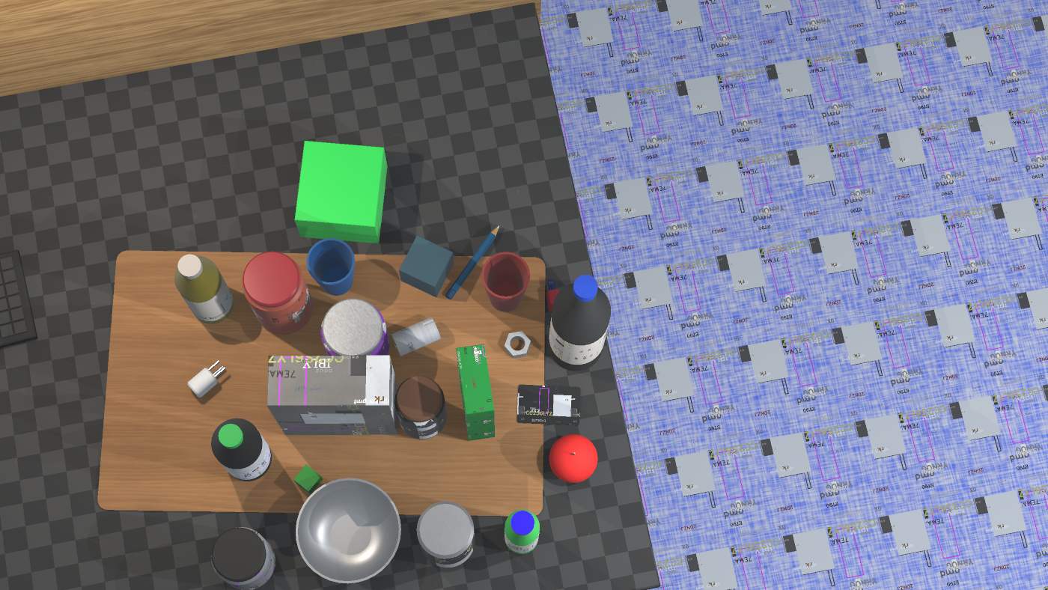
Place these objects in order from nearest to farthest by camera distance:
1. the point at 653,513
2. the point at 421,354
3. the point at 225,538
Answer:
the point at 225,538 → the point at 421,354 → the point at 653,513

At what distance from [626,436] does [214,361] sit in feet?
1.899

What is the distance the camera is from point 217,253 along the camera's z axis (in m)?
2.475

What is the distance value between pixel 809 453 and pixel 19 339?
4.545 feet

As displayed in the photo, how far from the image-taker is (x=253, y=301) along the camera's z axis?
2.310m

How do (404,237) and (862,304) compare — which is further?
(862,304)

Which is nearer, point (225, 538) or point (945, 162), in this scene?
point (225, 538)

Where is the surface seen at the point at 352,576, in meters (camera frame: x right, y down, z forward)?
(-0.227, 0.373, 2.332)

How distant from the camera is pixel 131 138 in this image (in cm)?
252.1

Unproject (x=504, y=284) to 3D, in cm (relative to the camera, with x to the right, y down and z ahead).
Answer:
(-2.8, -1.5, 246.4)

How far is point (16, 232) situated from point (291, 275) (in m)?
0.450

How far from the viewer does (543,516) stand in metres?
2.385

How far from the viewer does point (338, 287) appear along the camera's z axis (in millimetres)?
2398

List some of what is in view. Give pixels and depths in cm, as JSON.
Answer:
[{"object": "bowl", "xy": [348, 530], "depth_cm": 237.0}, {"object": "card", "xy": [549, 404], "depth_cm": 242.3}]

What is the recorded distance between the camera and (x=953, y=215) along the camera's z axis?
3209 mm

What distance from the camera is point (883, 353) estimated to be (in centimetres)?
313.9

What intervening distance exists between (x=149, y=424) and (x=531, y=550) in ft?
1.803

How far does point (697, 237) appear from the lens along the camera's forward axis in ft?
10.471
